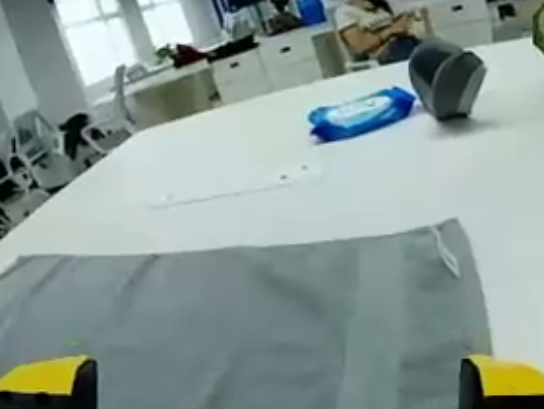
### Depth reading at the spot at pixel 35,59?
~3768 mm

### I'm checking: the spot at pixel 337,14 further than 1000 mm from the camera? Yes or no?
yes

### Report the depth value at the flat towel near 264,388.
~266 mm

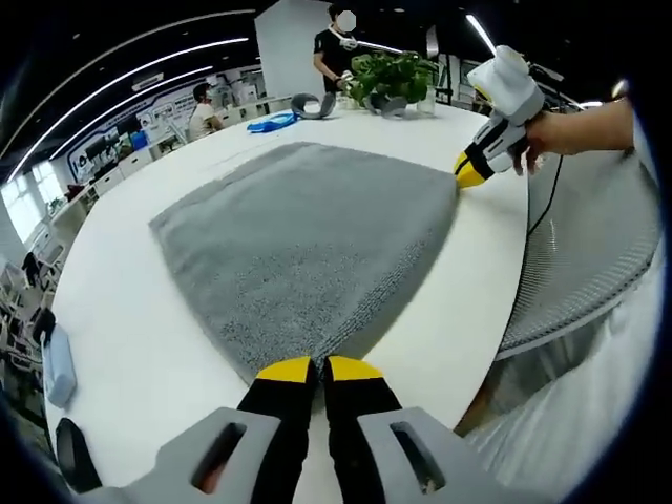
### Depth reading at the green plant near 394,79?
~609 mm

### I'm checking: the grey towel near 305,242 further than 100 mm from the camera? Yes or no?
yes

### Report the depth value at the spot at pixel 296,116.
~693 mm

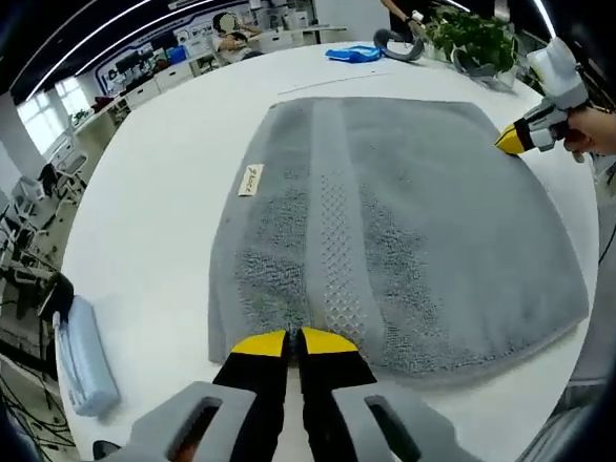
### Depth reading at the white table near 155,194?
~223 mm

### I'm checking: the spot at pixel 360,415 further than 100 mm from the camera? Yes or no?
no

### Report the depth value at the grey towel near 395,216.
~143 mm

